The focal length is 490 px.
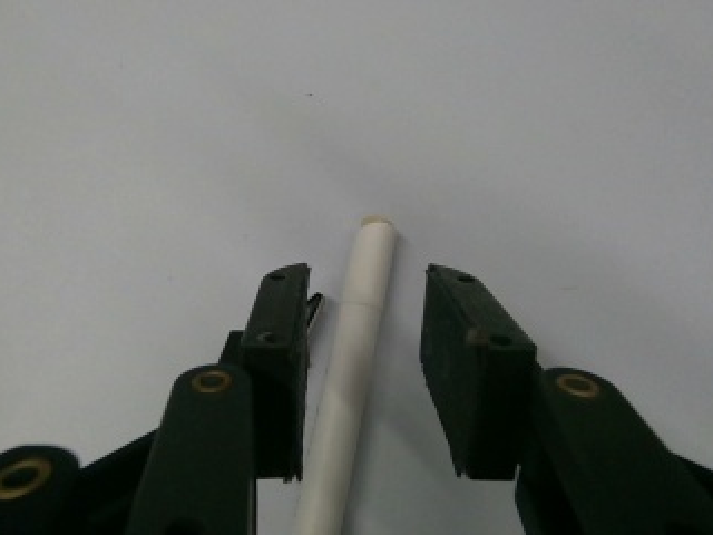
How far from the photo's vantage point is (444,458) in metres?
0.137

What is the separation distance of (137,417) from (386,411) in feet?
0.241

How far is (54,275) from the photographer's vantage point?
153 mm

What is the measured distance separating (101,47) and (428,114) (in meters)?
0.132

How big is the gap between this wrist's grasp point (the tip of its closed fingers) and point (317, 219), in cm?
5.4

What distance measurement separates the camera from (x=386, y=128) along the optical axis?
0.173 meters

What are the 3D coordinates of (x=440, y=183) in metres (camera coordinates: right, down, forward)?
(0.028, -0.028, 0.166)

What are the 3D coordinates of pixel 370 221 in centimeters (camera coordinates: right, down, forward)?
(0.4, -1.4, 15.3)

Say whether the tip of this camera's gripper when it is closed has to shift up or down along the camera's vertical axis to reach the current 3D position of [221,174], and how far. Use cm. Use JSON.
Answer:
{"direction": "up", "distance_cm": 3.9}

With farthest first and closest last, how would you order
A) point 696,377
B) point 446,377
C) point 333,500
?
point 696,377, point 333,500, point 446,377

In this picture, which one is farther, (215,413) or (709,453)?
(709,453)

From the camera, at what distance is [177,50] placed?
18.4 cm

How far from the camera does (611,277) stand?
15.5cm

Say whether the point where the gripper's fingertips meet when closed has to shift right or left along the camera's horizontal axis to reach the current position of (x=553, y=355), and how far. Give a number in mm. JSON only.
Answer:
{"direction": "right", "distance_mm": 58}

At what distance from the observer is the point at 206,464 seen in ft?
0.176

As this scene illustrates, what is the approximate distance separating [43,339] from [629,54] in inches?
8.89

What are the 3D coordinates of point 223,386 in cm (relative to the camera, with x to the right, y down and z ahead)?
(-1.9, 1.7, 6.8)

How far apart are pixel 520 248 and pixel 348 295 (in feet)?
0.189

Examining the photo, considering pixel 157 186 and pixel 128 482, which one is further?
pixel 157 186

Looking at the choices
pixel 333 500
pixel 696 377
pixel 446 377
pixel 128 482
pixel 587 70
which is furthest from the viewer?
pixel 587 70

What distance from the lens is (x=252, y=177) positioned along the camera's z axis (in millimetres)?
166

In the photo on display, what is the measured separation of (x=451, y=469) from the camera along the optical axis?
0.136m

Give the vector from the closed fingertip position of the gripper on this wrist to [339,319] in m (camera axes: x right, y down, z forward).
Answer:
(-0.005, 0.009, 0.030)

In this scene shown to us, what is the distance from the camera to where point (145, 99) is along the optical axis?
0.579 feet

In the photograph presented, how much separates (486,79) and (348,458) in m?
0.139

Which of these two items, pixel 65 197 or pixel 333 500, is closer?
pixel 333 500

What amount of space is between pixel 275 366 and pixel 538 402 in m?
0.038
